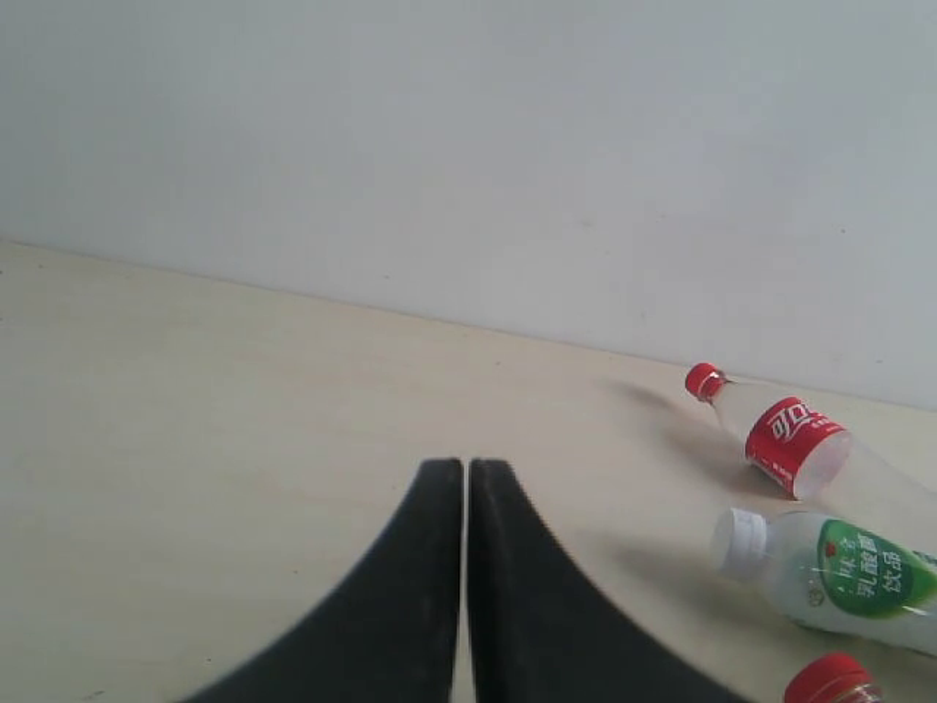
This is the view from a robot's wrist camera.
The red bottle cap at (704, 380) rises 4.5 cm from the table.
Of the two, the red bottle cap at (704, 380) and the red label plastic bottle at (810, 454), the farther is the red bottle cap.
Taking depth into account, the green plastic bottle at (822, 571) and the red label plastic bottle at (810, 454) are 15.7 cm apart.
